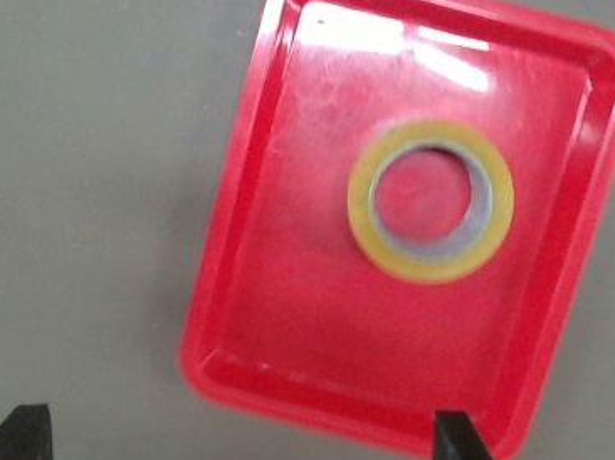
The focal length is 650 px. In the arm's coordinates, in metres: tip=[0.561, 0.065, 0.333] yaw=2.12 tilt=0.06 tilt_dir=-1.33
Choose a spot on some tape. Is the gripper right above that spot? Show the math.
Tape: pixel (442, 261)
Going straight down, the gripper lands at: (299, 224)
Gap right in the image ~ 0.100 m
Gap up in the image ~ -0.019 m
Image right, in the arm's axes = (cos(yaw), sin(yaw)) = (cos(2.12), sin(2.12)) = (-0.522, 0.853)
Image up, in the arm's axes = (-sin(yaw), cos(yaw)) = (-0.853, -0.522)
Move = gap right * image right + gap up * image up = 0.100 * (-0.522, 0.853) + (-0.019) * (-0.853, -0.522) = (-0.036, 0.095) m
Goal = tip + move = (0.561, 0.065) + (-0.036, 0.095) = (0.525, 0.160) m
Distance to move = sqrt((-0.036)**2 + 0.095**2) = 0.102 m
Lined up (within 0.02 m)? 0.102 >= 0.02, so no
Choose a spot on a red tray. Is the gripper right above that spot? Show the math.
Red tray: pixel (304, 333)
Going straight down, the gripper lands at: (299, 224)
Gap right in the image ~ 0.003 m
Gap up in the image ~ -0.086 m
Image right, in the arm's axes = (cos(yaw), sin(yaw)) = (cos(2.12), sin(2.12)) = (-0.522, 0.853)
Image up, in the arm's axes = (-sin(yaw), cos(yaw)) = (-0.853, -0.522)
Move = gap right * image right + gap up * image up = 0.003 * (-0.522, 0.853) + (-0.086) * (-0.853, -0.522) = (0.072, 0.047) m
Goal = tip + move = (0.561, 0.065) + (0.072, 0.047) = (0.633, 0.112) m
Distance to move = sqrt(0.072**2 + 0.047**2) = 0.086 m
Lined up (within 0.02 m)? 0.086 >= 0.02, so no
